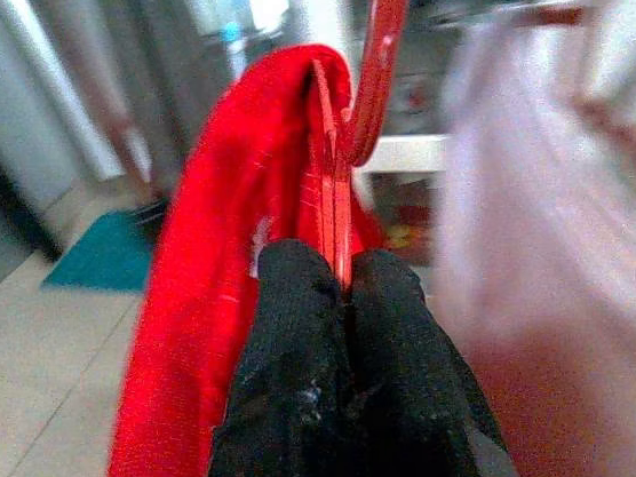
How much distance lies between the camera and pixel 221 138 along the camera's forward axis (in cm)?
16.8

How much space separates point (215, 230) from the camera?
0.526ft

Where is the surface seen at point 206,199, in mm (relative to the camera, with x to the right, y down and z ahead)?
(-40, -14, 162)

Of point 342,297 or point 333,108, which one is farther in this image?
point 333,108

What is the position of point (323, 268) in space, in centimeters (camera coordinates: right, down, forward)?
(0.1, 0.5, 8.4)

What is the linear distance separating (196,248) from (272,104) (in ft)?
0.195

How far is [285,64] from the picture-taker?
166mm

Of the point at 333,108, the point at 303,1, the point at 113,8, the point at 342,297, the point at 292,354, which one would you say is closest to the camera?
the point at 292,354

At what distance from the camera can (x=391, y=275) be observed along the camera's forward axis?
0.082 m

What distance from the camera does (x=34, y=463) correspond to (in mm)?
953

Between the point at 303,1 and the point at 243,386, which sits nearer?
the point at 243,386

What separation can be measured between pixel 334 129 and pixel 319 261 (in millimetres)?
50

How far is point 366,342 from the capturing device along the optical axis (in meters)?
0.070

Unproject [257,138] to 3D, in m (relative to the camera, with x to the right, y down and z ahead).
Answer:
(-0.022, -0.037, 0.168)

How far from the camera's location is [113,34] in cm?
97.0

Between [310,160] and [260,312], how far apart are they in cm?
10.4

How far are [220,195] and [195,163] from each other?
0.016m

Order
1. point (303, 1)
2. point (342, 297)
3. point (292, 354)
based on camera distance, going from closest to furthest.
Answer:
point (292, 354) → point (342, 297) → point (303, 1)

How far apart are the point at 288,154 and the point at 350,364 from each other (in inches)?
4.44

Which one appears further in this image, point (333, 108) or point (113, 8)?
point (113, 8)

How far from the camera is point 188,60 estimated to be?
967 millimetres

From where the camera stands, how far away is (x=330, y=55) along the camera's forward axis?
160mm

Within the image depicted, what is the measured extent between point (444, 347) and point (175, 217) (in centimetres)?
11.7
